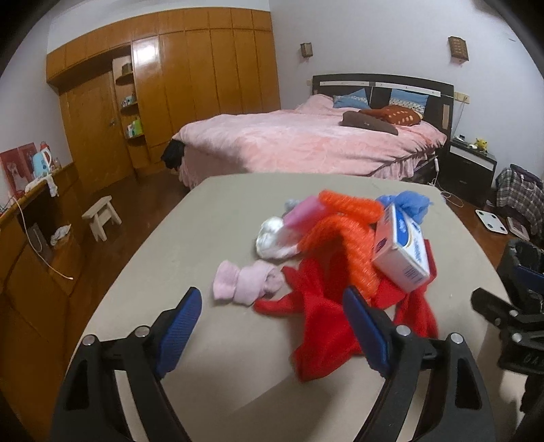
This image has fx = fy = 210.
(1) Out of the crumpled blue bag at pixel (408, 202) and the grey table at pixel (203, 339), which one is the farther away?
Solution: I'd go with the crumpled blue bag.
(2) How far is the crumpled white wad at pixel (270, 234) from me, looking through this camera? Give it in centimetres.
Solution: Approximately 23.6 centimetres.
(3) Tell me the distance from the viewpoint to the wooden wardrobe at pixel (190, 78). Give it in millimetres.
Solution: I'd say 2146 millimetres.
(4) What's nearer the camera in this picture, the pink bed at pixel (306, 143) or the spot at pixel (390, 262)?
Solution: Pretty sure it's the spot at pixel (390, 262).
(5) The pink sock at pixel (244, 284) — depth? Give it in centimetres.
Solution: Roughly 19.0 centimetres.
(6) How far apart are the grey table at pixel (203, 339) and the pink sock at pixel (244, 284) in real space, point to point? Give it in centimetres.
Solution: roughly 6.9 centimetres
